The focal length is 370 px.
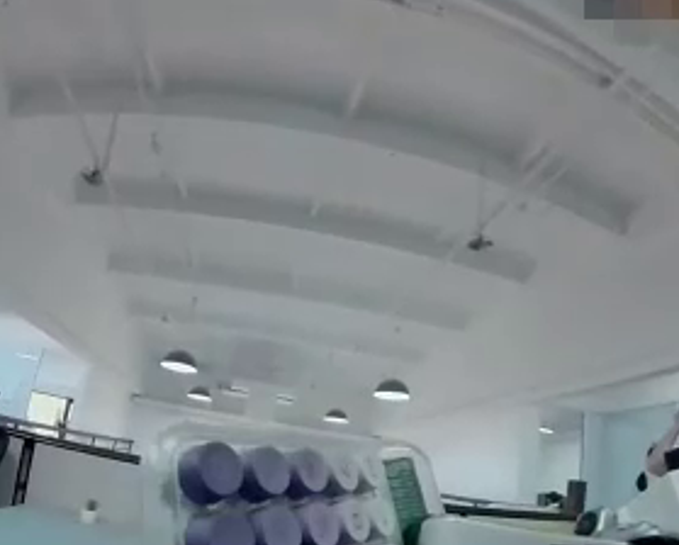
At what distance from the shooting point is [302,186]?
3.724 m

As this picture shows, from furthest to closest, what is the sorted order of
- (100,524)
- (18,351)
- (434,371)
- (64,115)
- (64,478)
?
1. (434,371)
2. (18,351)
3. (64,115)
4. (64,478)
5. (100,524)

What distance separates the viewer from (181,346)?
5.945 metres

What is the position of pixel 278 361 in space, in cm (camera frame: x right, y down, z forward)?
(-103.9, 154.8, 636.2)

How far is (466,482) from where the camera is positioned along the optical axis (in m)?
4.798

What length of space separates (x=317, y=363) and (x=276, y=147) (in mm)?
4253

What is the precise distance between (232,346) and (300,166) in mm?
3704

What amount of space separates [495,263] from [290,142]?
9.015 feet

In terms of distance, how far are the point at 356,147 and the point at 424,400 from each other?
4.604 meters

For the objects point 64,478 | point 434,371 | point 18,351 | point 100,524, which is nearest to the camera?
point 100,524

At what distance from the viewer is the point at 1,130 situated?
87.99 inches

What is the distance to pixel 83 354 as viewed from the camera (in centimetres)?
429.8

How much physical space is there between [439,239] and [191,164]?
9.002 feet

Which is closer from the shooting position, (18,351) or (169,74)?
(169,74)

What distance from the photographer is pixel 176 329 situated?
18.988ft

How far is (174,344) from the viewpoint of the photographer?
19.461 feet

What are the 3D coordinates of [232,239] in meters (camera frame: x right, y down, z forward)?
(-1.228, -0.420, 4.303)

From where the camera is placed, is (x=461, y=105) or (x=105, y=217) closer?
(x=461, y=105)

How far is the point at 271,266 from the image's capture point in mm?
4787

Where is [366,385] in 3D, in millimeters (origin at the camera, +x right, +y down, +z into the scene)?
(549, 2036, 6701)

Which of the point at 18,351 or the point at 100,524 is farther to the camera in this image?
the point at 18,351

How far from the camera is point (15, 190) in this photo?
253.4 centimetres

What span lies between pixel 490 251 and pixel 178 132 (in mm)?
3533
